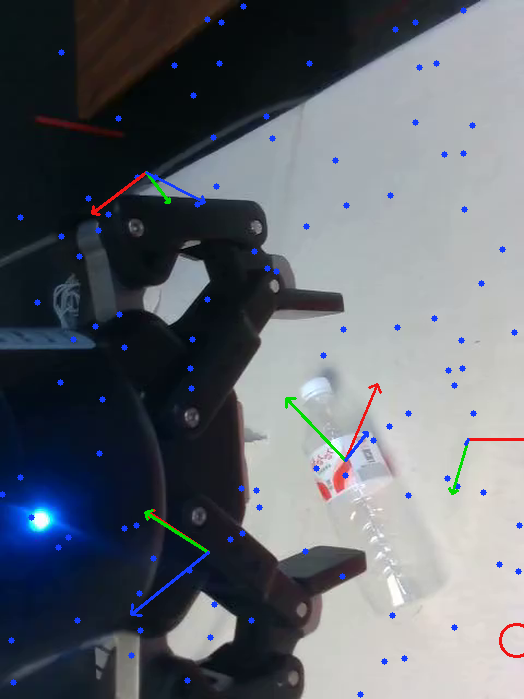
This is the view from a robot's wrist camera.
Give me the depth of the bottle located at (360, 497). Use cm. Close to 60.0 cm.
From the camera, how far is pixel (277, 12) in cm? Around 141.9 cm.
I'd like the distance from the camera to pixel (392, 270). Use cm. About 63.8 cm.
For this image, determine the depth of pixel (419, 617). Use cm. It's 62.2 cm away.
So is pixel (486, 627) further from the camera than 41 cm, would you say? Yes
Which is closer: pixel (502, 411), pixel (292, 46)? Looks like pixel (502, 411).
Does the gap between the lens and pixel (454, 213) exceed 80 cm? No
